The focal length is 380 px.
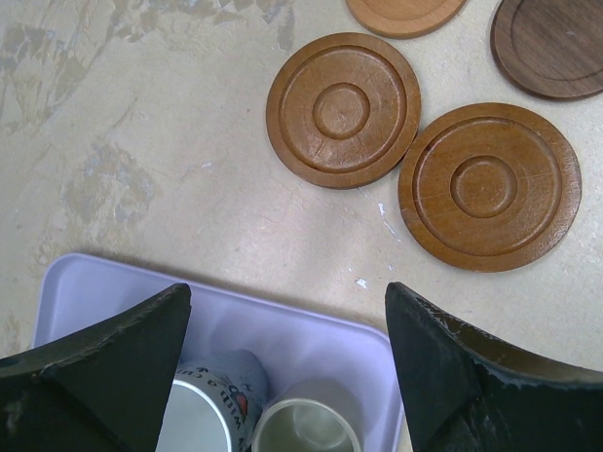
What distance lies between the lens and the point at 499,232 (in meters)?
0.238

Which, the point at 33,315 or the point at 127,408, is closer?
the point at 127,408

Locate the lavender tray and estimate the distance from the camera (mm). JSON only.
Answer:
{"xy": [283, 321], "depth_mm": 279}

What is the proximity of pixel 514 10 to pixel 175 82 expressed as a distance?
0.826 ft

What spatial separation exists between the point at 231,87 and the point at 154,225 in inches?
5.03

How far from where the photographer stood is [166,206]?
310 millimetres

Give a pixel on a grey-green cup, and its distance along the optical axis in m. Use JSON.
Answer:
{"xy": [307, 435], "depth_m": 0.266}

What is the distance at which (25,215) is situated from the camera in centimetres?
34.8

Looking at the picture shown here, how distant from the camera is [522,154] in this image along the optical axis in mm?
235

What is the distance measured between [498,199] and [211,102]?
8.75 inches

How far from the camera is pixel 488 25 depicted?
251 millimetres

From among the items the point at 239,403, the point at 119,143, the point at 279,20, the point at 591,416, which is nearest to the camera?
the point at 591,416

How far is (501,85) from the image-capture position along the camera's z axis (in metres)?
0.248

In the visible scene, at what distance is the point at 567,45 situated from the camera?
23.4cm

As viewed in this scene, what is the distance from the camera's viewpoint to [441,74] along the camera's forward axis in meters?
0.258

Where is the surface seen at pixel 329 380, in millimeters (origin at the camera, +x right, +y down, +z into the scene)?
(20, 110, 267)

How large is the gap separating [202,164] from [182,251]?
0.072 metres

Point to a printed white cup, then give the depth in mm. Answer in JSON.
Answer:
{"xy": [201, 410], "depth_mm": 202}

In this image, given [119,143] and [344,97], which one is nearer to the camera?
[344,97]

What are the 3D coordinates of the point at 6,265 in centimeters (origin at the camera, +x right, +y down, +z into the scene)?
(-27.4, 3.7, 35.3)
